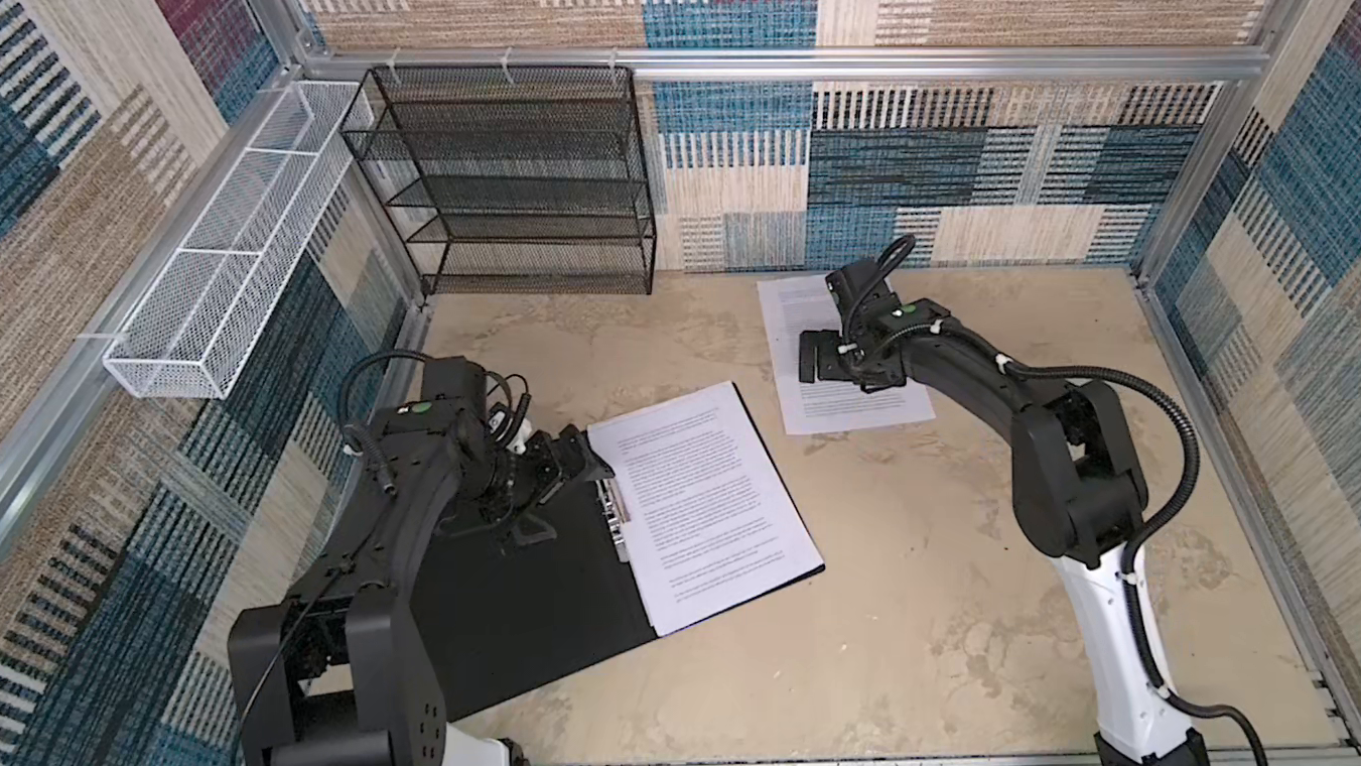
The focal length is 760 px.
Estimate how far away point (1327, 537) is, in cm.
89.9
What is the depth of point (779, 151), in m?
1.098
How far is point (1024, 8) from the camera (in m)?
0.937
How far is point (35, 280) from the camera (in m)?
0.609
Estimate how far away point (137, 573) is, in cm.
71.0
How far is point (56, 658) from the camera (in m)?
0.625
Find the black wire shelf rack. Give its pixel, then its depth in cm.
(496, 179), 112.3 cm
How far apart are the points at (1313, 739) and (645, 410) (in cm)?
86.0
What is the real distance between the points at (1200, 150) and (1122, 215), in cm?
15.3
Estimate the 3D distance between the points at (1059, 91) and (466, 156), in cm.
82.8
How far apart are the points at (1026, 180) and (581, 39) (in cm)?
67.0
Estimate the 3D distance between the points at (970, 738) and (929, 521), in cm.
24.6
